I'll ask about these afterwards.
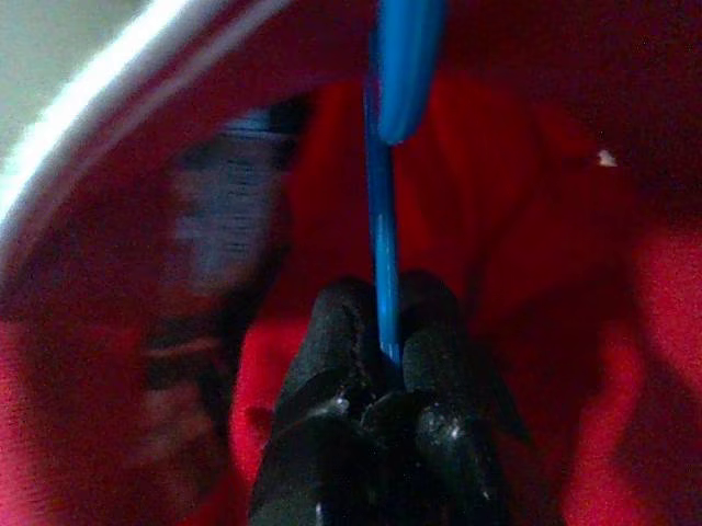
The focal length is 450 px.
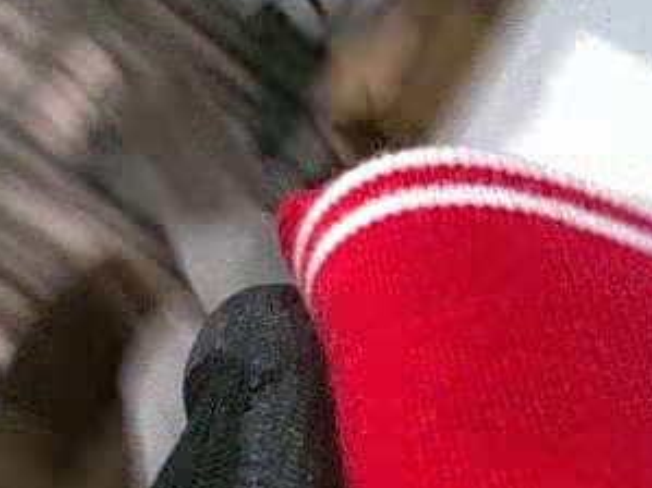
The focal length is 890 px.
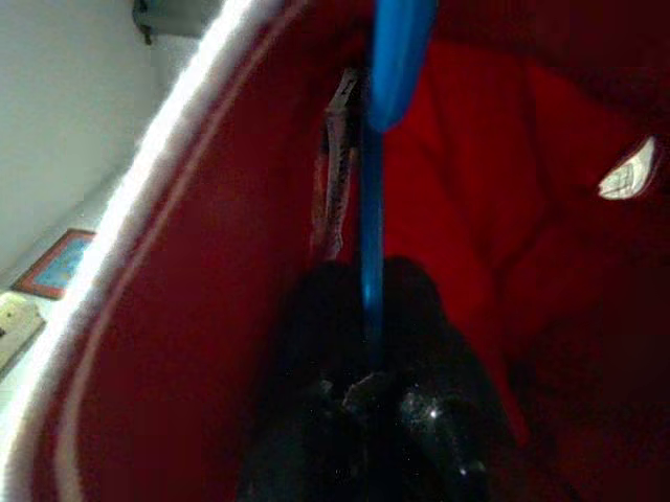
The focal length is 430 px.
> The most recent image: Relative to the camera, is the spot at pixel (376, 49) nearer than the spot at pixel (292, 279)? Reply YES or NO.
YES
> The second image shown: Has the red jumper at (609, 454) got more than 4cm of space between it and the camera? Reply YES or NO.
YES
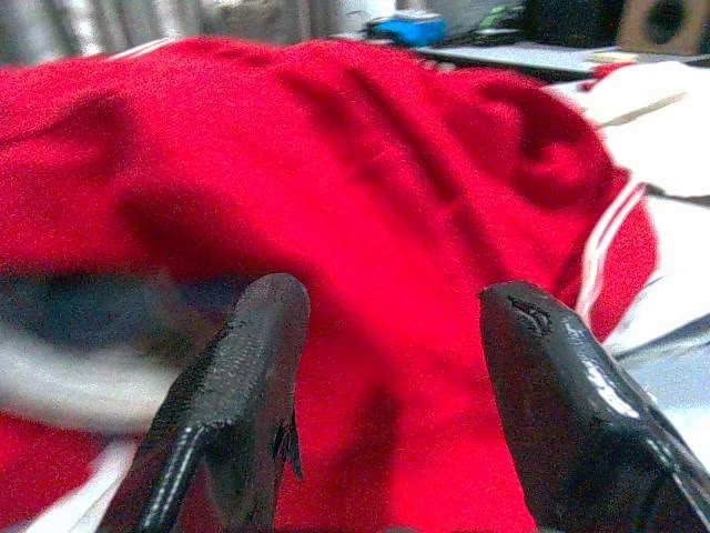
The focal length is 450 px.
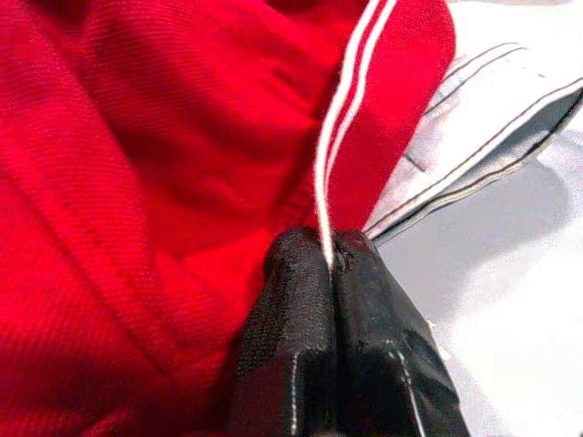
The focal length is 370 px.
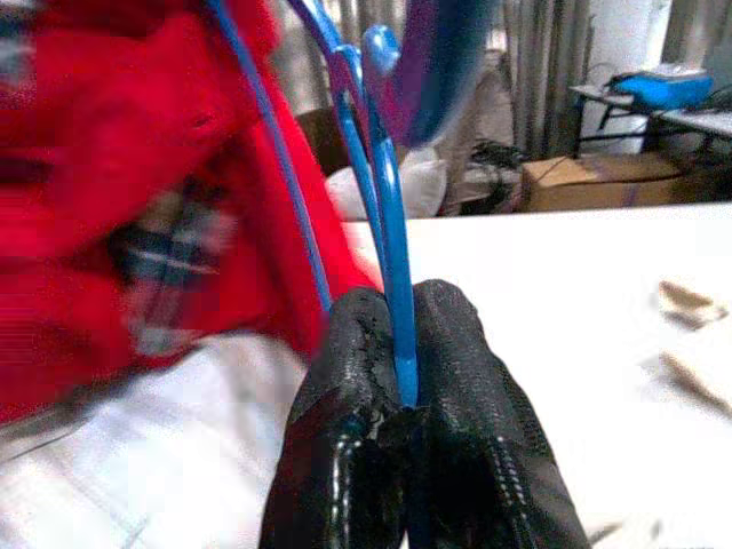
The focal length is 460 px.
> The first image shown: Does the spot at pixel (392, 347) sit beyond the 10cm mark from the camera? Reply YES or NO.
NO
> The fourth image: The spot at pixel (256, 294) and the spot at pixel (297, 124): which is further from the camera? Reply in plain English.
That's the spot at pixel (297, 124).
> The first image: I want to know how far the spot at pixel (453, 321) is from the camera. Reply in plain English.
Depth: 7.6cm.
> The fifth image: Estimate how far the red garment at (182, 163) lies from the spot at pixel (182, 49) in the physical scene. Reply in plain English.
It's about 2.7cm.
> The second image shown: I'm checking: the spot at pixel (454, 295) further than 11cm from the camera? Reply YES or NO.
NO
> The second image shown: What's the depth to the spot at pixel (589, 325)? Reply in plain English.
6.9cm from the camera.
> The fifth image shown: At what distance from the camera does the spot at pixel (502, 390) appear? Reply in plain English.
The depth is 10.6cm.
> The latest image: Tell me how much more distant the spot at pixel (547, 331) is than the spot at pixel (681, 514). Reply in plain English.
I'd say 16.7cm.
